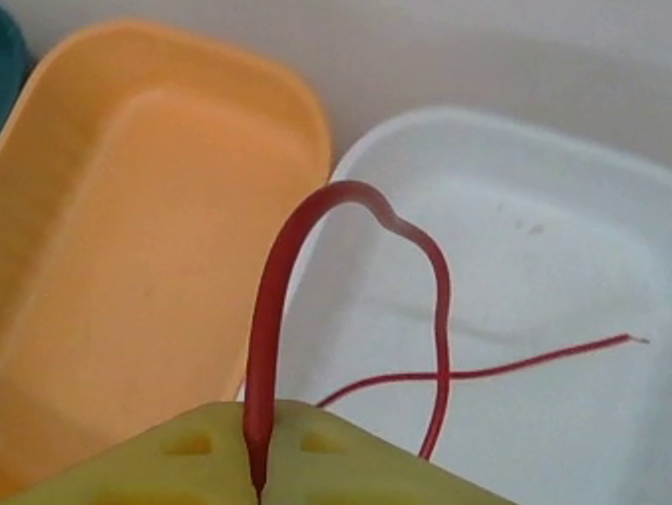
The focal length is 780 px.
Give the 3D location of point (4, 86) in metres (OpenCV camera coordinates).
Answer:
(-0.199, -0.099, 0.444)

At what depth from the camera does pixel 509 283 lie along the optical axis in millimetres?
372

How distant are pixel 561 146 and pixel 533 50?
96mm

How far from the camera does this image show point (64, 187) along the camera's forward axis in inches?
16.37

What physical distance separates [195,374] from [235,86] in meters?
0.145

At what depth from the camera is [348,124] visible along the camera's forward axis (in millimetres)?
404

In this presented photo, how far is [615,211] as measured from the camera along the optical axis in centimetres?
35.4

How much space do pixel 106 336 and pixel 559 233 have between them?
0.754 ft

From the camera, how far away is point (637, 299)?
36.0 cm

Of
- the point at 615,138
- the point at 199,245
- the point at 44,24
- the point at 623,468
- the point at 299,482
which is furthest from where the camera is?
the point at 44,24

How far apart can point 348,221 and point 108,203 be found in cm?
14.4

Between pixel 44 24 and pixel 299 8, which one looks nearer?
pixel 299 8

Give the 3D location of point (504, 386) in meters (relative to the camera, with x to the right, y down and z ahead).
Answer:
(0.073, 0.058, 0.365)

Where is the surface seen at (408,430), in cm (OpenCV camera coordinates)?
(3.2, 7.9, 36.9)

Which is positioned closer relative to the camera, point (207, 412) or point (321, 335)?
point (207, 412)

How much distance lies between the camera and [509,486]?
0.358m

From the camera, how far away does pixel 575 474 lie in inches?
13.92

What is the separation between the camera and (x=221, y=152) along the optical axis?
1.344 feet

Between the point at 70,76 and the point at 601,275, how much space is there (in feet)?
0.894

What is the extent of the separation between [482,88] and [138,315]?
209 millimetres

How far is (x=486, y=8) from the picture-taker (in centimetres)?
40.0

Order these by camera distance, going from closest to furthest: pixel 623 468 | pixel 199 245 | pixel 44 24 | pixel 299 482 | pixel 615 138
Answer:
pixel 299 482
pixel 623 468
pixel 615 138
pixel 199 245
pixel 44 24
